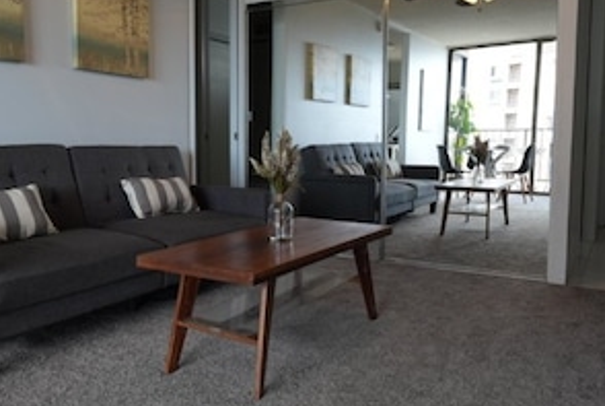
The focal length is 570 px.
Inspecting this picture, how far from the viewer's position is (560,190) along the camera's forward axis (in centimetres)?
357

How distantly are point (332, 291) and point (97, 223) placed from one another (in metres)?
1.41

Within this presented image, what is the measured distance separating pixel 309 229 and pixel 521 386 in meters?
1.16

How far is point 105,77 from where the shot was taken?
11.7 ft

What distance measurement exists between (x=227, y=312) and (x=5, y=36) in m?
1.85

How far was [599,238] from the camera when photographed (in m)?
5.31

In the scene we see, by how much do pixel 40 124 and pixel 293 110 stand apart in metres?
2.23

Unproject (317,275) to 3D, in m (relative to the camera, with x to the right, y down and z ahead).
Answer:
(0.10, 0.47, 3.81)

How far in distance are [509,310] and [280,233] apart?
138 cm

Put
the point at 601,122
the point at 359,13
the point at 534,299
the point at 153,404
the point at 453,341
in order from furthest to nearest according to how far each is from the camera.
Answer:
the point at 601,122 > the point at 359,13 > the point at 534,299 > the point at 453,341 > the point at 153,404

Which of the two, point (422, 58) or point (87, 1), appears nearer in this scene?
point (87, 1)

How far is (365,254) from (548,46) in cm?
211

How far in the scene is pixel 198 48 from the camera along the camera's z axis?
14.9 feet

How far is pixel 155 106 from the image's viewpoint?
155 inches

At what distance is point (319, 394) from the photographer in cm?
205

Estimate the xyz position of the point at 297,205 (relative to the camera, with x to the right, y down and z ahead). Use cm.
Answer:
(-4, 1, 476)

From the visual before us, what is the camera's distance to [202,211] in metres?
3.66

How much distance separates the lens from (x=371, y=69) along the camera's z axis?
4.63 m

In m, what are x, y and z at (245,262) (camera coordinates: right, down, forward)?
(-0.21, 0.22, 2.10)

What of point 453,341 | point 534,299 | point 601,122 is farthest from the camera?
point 601,122

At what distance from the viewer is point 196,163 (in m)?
4.32

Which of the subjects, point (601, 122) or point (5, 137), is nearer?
point (5, 137)
